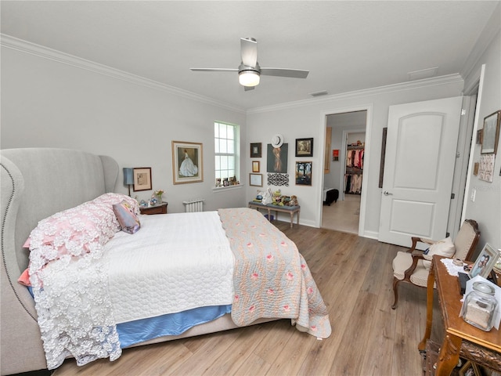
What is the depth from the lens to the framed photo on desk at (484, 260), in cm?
110.4
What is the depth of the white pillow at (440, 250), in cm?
188.0
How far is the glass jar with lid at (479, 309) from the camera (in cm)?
86.3
